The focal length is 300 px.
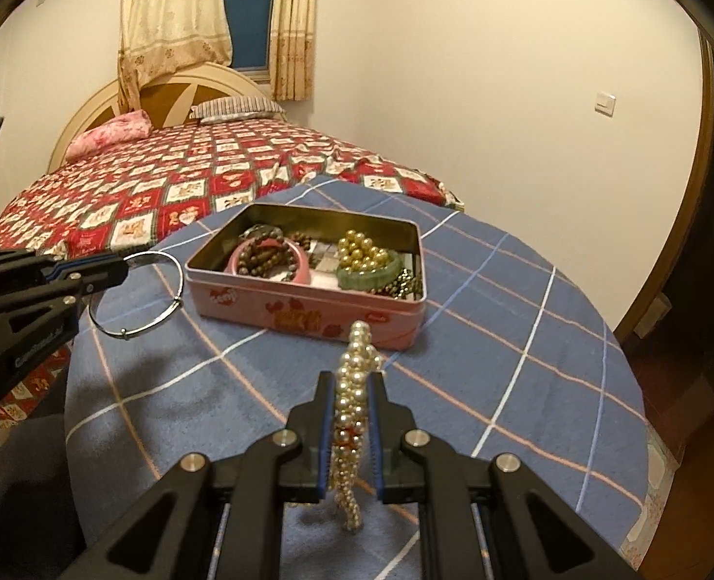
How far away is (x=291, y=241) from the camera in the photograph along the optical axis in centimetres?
30.1

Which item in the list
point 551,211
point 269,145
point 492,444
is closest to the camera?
point 492,444

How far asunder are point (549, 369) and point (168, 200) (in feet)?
1.985

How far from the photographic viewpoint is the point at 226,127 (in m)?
1.369

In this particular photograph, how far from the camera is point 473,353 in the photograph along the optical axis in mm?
239

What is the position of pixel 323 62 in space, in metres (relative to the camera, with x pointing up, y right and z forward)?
(1.893, -0.253, 1.927)

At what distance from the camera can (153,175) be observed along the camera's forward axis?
58.4cm

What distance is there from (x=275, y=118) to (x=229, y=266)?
189.9 cm

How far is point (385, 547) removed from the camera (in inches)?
4.43

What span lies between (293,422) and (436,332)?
0.194 m

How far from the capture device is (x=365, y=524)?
0.124m

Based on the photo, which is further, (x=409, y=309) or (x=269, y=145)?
(x=269, y=145)

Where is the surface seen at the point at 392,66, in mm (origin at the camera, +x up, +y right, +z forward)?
(1640, 272, 1728)

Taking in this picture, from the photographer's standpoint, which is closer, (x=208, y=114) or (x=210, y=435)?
(x=210, y=435)

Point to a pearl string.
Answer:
(352, 412)

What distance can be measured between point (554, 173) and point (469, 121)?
580mm

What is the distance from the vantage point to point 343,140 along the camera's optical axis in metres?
2.466

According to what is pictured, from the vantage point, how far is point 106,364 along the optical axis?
16.6cm
